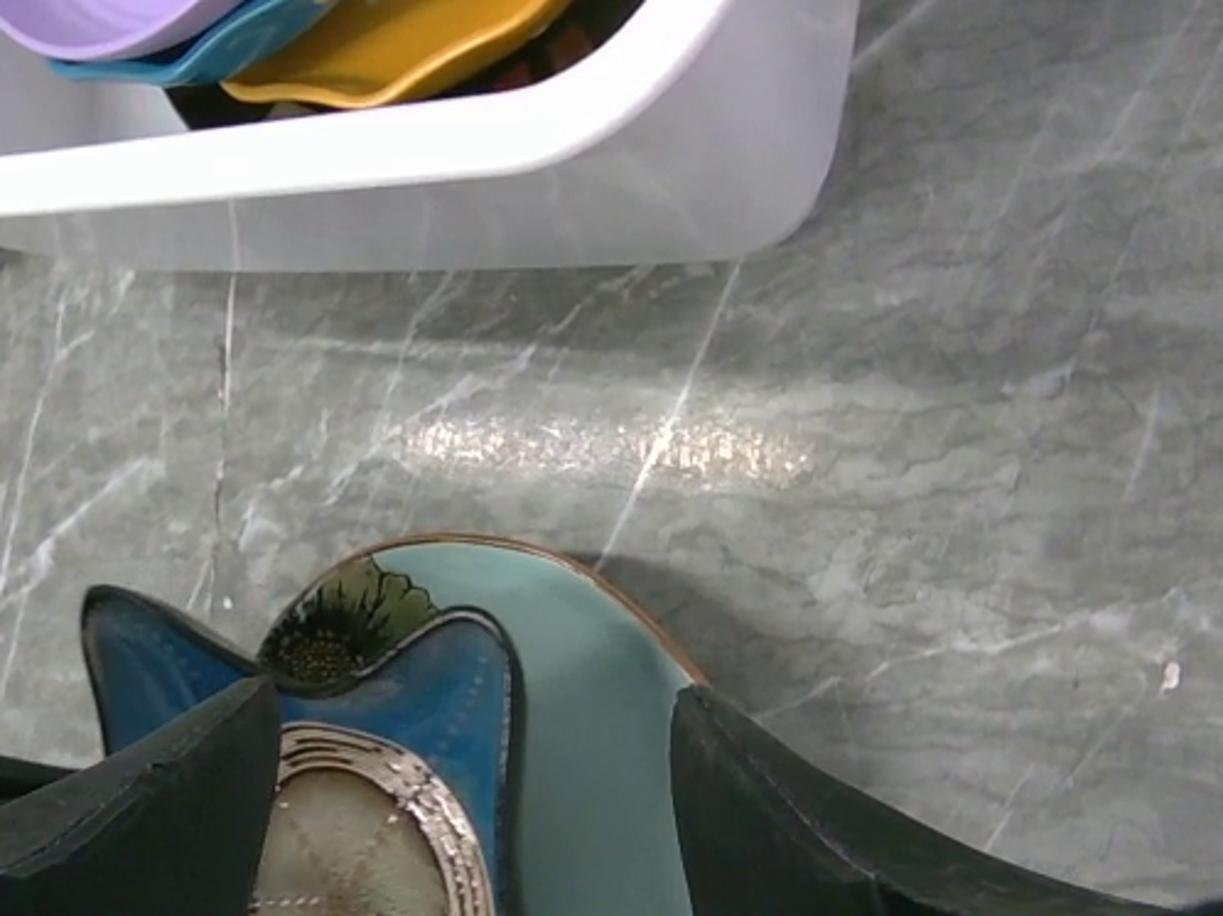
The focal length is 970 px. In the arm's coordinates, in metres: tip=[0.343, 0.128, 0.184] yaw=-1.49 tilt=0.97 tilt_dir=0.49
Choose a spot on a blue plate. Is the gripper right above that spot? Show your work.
Blue plate: pixel (214, 60)
Where the gripper would land: (767, 637)
Gap right in the picture ≈ -0.123 m
Gap up in the picture ≈ 0.160 m
Picture right, in the arm's axes = (cos(yaw), sin(yaw)) = (cos(-1.49), sin(-1.49)) = (0.081, -0.997)
Picture up, in the arm's axes = (-sin(yaw), cos(yaw)) = (0.997, 0.081)
Move = gap right · picture right + gap up · picture up = -0.123 · (0.081, -0.997) + 0.160 · (0.997, 0.081) = (0.150, 0.136) m
Target = tip + move = (0.343, 0.128) + (0.150, 0.136) = (0.493, 0.264) m
Distance to move = √(0.150² + 0.136²) = 0.202 m
Lined up (within 0.02 m)? 0.202 ≥ 0.02, so no
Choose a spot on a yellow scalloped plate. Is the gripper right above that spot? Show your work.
Yellow scalloped plate: pixel (376, 50)
Where the gripper would land: (767, 637)
Gap right in the picture ≈ -0.095 m
Gap up in the picture ≈ 0.171 m
Picture right, in the arm's axes = (cos(yaw), sin(yaw)) = (cos(-1.49), sin(-1.49)) = (0.081, -0.997)
Picture up, in the arm's axes = (-sin(yaw), cos(yaw)) = (0.997, 0.081)
Move = gap right · picture right + gap up · picture up = -0.095 · (0.081, -0.997) + 0.171 · (0.997, 0.081) = (0.163, 0.109) m
Target = tip + move = (0.343, 0.128) + (0.163, 0.109) = (0.506, 0.237) m
Distance to move = √(0.163² + 0.109²) = 0.196 m
Lined up (within 0.02 m)? 0.196 ≥ 0.02, so no
